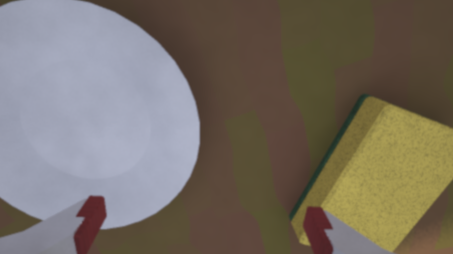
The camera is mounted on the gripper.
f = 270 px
<question>how much further does the gripper need to advance to be level with the plate @ (x=73, y=110)
Reply in plain English.</question>
<answer>8.0 cm more.</answer>
<question>Determine the lateral and vertical displacement of the end effector required to align it with the plate @ (x=73, y=110) in the tool frame. Reply in plain English.</question>
<answer>Go 9.0 cm to the left and 1.5 cm up.</answer>
<question>The sponge @ (x=382, y=171) vs. pixel (x=226, y=136) — which is nearer the gripper? Reply in plain English.</question>
<answer>Pixel (x=226, y=136) is closer.</answer>
<question>Pixel (x=242, y=202) - right of the hand or not?</question>
<answer>Yes</answer>
<question>Robot, how far up or down in your own frame do you need to shift to line up with pixel (x=441, y=238)? Reply in plain English.</question>
<answer>About 11.0 cm down.</answer>
<question>distance left right from fingers to pixel (x=441, y=238)? Reply in plain English.</question>
<answer>Probably 20.5 cm to the right.</answer>
<question>how far do I still have to push forward to be even with pixel (x=242, y=202)
Reply in plain English.</question>
<answer>Roughly 8.9 cm.</answer>
